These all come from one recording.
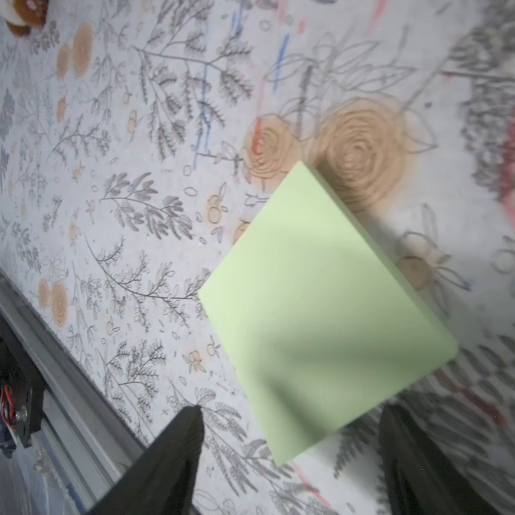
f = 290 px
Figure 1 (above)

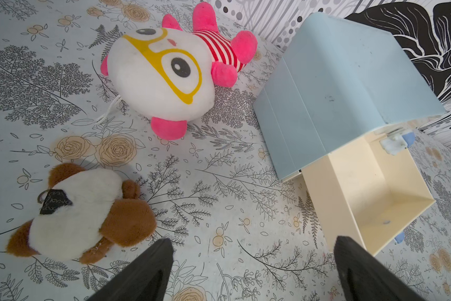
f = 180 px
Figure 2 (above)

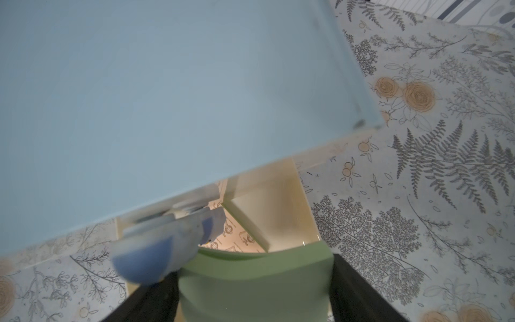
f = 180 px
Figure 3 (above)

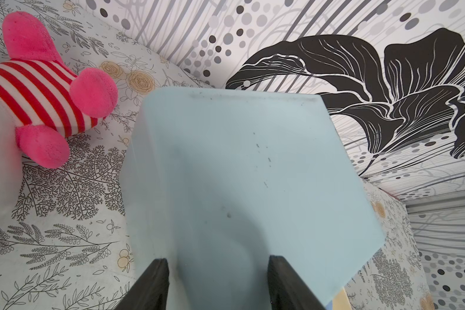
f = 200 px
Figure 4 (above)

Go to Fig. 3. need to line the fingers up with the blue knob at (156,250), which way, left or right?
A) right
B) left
B
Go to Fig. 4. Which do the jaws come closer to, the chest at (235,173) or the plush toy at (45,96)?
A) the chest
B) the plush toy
A
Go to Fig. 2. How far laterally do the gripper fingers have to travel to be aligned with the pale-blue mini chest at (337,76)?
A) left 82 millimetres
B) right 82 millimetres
B
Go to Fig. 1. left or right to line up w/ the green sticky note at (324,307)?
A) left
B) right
B
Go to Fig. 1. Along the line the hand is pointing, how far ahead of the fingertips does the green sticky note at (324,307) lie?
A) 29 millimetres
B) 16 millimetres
B
